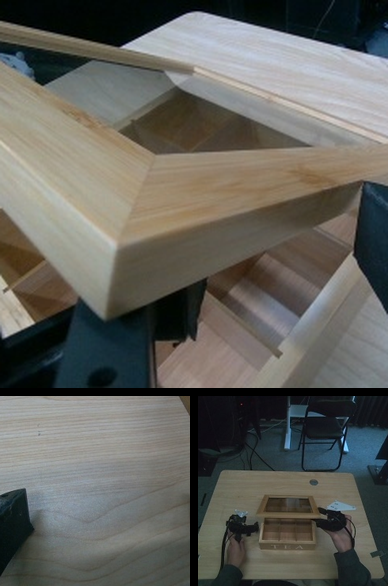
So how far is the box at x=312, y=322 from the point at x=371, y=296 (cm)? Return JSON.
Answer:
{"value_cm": 9.9}
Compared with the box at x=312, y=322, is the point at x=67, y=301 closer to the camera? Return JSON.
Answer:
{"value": false}
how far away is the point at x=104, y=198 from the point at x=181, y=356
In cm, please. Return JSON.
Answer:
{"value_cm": 19.7}
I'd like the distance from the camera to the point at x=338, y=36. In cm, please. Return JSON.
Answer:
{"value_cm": 145.8}
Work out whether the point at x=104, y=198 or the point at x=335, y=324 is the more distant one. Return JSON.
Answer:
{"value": "point at x=335, y=324"}
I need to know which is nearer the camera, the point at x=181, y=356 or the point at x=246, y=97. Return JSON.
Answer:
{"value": "point at x=181, y=356"}
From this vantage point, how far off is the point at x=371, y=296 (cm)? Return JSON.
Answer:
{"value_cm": 23.2}
